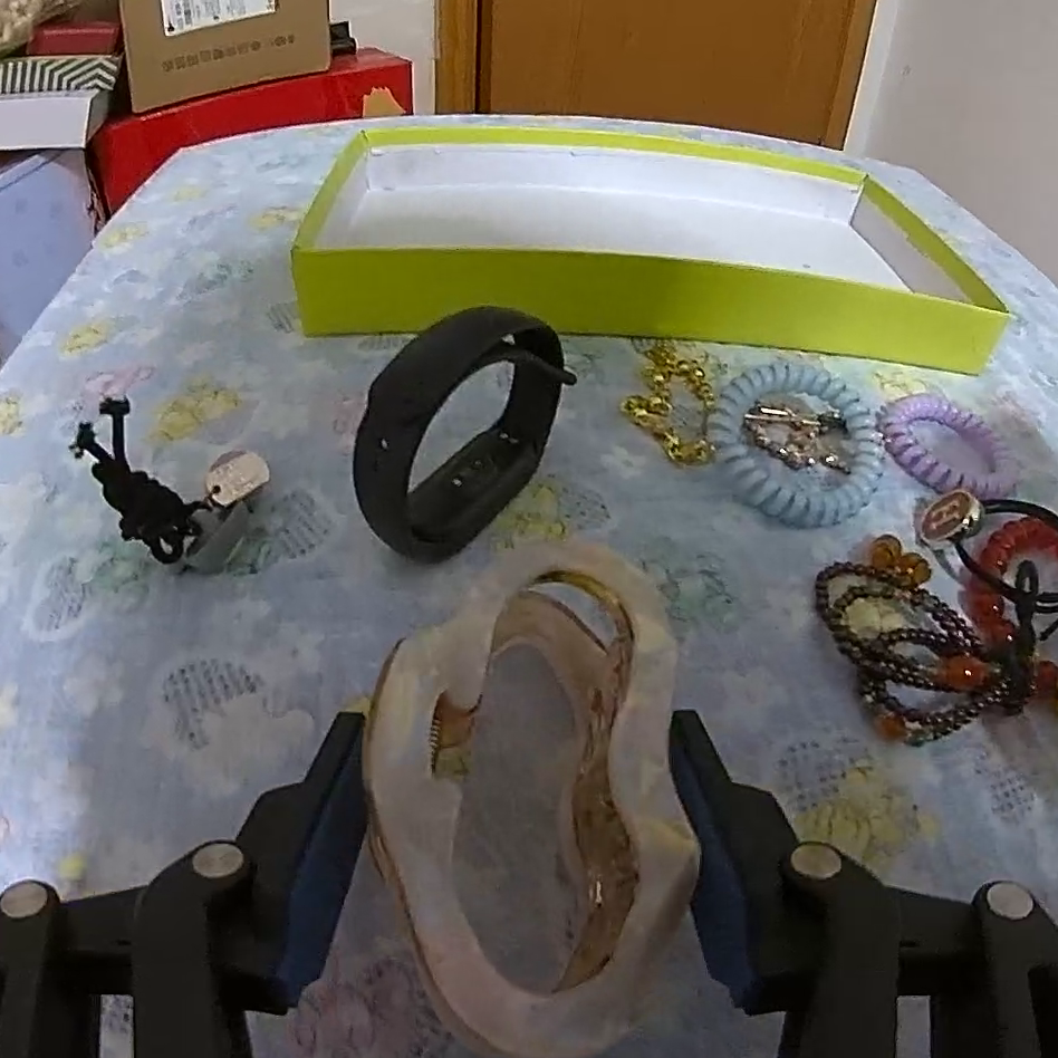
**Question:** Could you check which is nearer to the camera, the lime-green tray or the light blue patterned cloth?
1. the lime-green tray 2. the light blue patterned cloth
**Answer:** 2

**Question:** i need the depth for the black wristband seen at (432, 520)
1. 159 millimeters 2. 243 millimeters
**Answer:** 1

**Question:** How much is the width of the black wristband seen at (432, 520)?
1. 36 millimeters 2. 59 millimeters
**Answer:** 2

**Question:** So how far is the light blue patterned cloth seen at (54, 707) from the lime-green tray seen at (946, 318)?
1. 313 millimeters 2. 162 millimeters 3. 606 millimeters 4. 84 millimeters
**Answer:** 1

